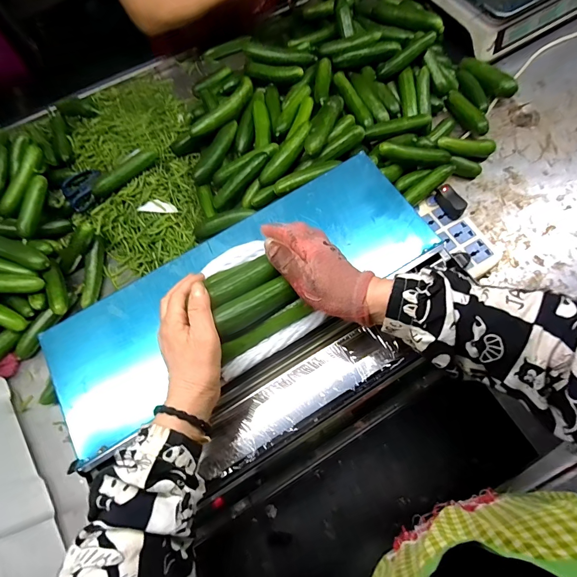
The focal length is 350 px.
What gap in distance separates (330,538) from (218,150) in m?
0.614

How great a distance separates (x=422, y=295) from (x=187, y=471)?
0.255m

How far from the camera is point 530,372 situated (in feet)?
0.938

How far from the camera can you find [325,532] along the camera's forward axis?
385mm

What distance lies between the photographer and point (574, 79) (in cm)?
70.1

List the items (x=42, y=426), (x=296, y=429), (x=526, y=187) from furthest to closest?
(x=526, y=187), (x=42, y=426), (x=296, y=429)

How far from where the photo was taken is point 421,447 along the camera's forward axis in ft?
1.318

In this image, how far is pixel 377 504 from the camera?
1.282 feet

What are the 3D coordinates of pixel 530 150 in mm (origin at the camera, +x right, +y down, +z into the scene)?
(454, -259, 653)

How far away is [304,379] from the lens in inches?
20.06

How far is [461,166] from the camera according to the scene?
2.083 ft

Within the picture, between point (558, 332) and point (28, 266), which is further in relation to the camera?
point (28, 266)

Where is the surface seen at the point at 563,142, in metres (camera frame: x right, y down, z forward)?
(0.516, -0.274, 0.654)

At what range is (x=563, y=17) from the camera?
2.356ft

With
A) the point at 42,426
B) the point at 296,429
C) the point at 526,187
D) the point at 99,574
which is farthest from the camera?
the point at 526,187

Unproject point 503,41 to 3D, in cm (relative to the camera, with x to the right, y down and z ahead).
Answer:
(42.4, -48.6, 68.8)

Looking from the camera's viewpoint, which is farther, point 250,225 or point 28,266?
point 28,266

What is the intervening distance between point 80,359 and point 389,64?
72.2 centimetres

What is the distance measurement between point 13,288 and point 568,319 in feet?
2.375

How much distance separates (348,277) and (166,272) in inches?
9.63

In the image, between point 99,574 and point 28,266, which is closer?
point 99,574

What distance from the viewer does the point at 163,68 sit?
0.810m

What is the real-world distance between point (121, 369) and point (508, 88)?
0.825 metres
